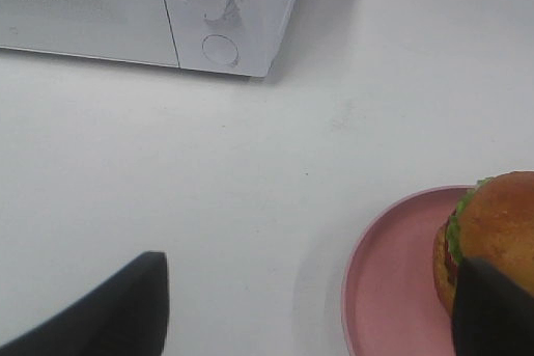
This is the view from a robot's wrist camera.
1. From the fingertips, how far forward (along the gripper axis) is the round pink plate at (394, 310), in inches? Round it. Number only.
8
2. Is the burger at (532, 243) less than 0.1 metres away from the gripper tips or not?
No.
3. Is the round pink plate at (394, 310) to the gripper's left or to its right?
right
